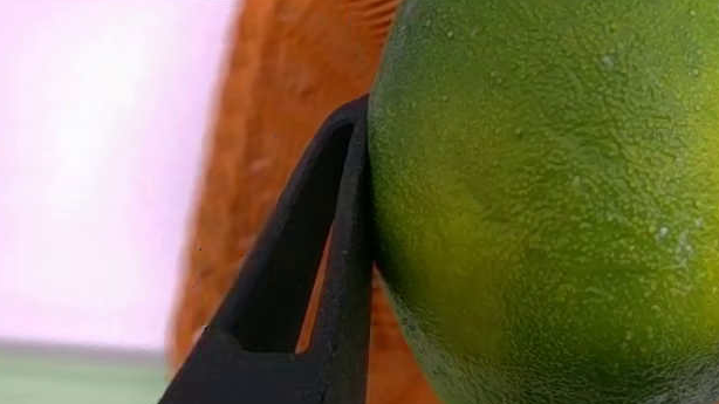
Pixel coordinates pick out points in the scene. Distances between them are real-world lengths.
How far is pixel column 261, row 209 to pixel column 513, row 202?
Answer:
17.6 centimetres.
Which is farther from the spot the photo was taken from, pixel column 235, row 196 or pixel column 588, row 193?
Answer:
Pixel column 235, row 196.
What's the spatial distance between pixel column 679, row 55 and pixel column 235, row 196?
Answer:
18.1 centimetres.
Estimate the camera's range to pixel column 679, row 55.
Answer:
8.1 centimetres.
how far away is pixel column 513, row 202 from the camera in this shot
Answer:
8.6 centimetres.
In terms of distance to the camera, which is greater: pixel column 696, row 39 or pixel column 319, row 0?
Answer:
Pixel column 319, row 0.
